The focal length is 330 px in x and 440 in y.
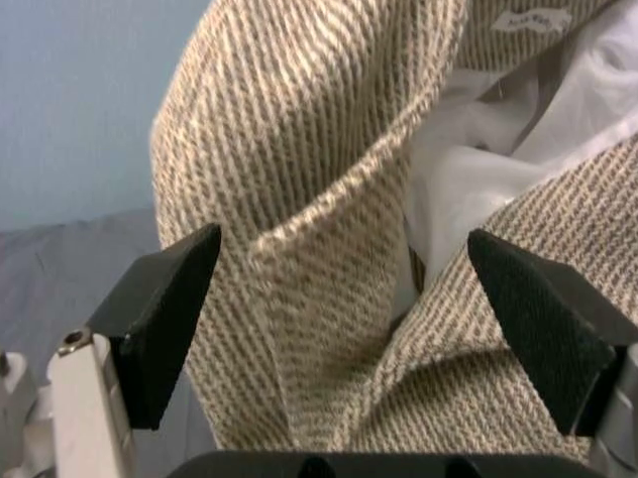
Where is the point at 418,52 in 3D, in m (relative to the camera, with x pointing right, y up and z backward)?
(0.041, 0.057, -0.133)

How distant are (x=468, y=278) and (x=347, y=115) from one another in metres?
0.09

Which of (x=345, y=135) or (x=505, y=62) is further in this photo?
(x=505, y=62)

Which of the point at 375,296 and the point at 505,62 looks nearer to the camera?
the point at 375,296

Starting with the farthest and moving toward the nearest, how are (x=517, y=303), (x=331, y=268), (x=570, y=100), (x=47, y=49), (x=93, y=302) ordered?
(x=47, y=49) > (x=93, y=302) > (x=570, y=100) > (x=331, y=268) > (x=517, y=303)

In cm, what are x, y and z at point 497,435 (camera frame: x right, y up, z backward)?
(8.8, -7.3, -16.0)

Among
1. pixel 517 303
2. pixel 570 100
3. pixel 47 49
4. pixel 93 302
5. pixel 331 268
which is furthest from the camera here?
pixel 47 49

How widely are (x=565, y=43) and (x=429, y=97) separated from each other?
219mm

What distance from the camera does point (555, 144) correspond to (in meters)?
0.26

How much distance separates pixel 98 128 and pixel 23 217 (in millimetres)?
171

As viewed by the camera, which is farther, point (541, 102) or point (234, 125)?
point (541, 102)

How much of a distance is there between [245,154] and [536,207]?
153mm

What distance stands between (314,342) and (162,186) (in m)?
0.08

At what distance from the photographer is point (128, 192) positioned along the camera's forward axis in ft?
1.79

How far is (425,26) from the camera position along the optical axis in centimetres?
13.2

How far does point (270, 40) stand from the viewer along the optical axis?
0.13 m

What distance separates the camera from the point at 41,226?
49.2cm

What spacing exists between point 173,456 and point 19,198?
50.5 cm

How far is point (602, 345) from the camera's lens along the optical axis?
73 millimetres

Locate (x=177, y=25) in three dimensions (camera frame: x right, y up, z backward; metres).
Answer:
(-0.210, 0.237, -0.480)

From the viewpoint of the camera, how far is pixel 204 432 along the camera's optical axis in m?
0.22

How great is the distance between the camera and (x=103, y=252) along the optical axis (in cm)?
40.7

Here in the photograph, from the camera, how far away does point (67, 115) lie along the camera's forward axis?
0.49m
